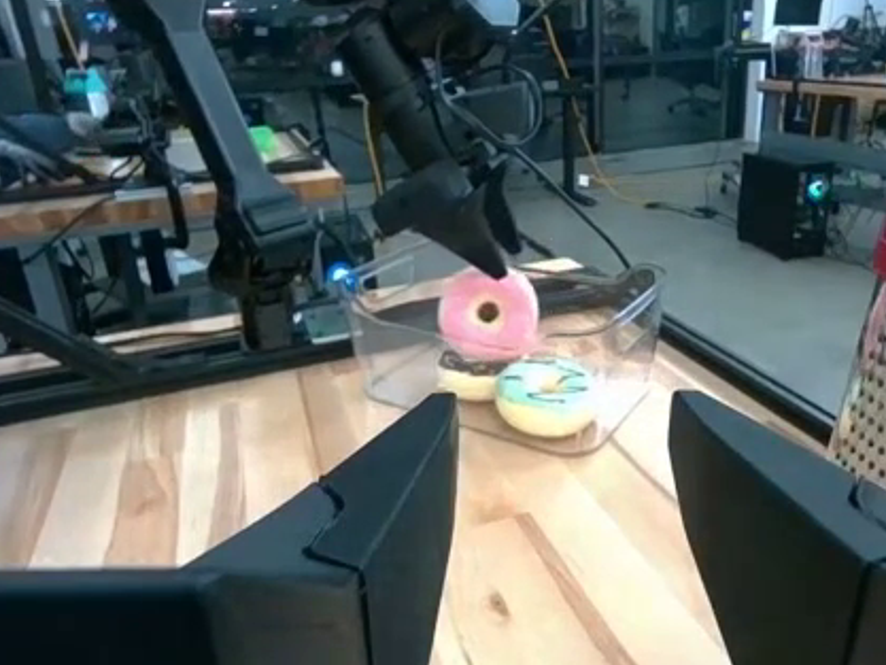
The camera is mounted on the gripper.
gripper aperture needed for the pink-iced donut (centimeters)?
7.9
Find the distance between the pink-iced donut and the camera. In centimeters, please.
54.4
